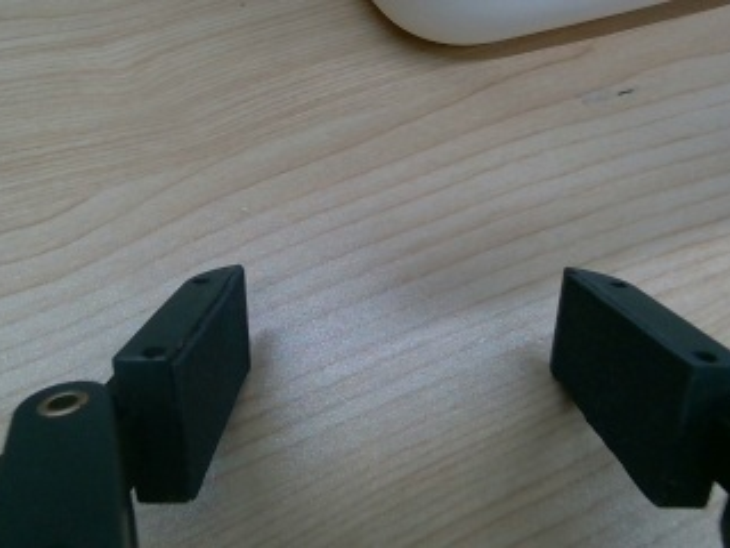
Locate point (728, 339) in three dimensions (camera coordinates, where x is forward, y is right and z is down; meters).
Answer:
(0.111, 0.080, 0.014)

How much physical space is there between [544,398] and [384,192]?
6.2 cm

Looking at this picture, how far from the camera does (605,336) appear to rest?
3.03 inches

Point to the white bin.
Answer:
(507, 19)

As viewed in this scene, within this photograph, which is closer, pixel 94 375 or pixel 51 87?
pixel 94 375

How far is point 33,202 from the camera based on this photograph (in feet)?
0.407

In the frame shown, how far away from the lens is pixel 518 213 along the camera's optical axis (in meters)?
0.126

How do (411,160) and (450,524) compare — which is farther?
(411,160)

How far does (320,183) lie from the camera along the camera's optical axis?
13.0 cm

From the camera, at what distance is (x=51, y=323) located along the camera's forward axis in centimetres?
10.8

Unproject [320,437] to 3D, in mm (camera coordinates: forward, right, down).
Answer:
(98, -9, 32)

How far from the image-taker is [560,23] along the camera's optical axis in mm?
149

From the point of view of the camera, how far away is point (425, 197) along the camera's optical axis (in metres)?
0.128

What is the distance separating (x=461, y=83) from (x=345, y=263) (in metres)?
0.072

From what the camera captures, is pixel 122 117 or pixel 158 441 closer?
pixel 158 441

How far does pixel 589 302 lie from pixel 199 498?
0.078 metres

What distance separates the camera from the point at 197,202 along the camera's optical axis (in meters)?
0.125

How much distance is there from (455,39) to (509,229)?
6.3cm
